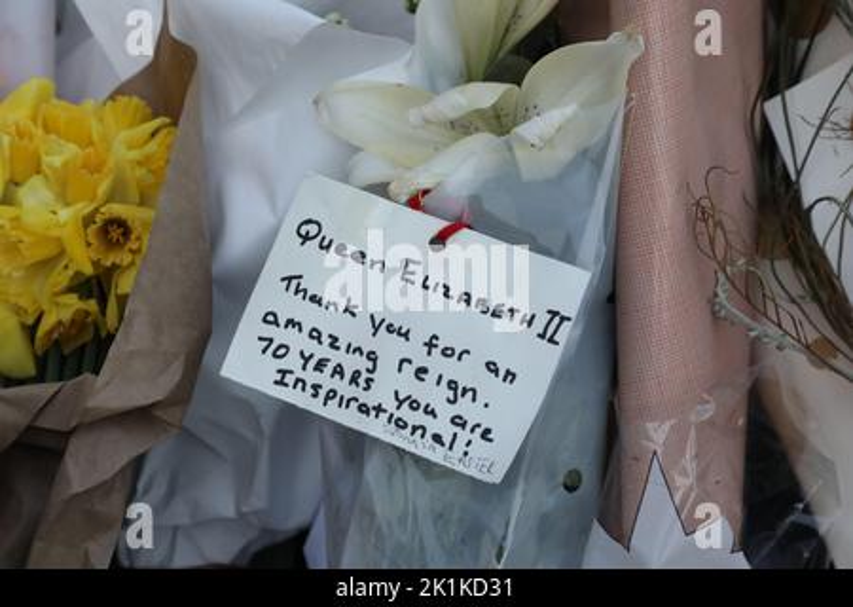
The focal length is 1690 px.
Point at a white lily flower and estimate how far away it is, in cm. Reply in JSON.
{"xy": [484, 120], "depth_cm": 83.6}
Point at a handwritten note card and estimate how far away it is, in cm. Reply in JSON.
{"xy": [404, 329], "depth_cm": 83.0}
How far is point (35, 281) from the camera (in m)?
0.879
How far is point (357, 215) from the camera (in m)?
0.834
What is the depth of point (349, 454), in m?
0.882
